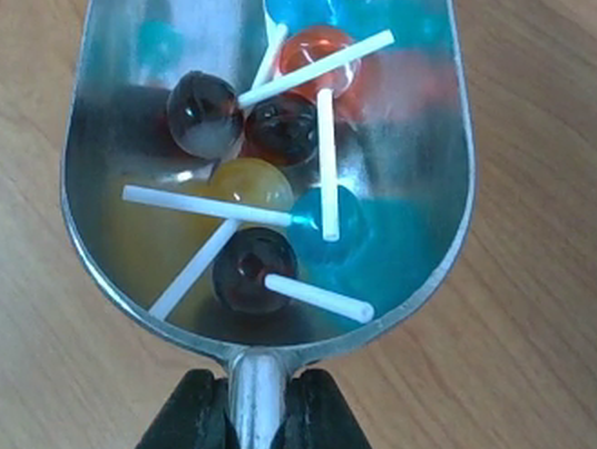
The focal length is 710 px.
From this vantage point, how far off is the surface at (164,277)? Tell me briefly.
Estimated at 10.5 cm.

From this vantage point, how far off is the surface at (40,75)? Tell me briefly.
Estimated at 24.9 cm.

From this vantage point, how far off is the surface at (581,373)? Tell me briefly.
Estimated at 23.8 cm.

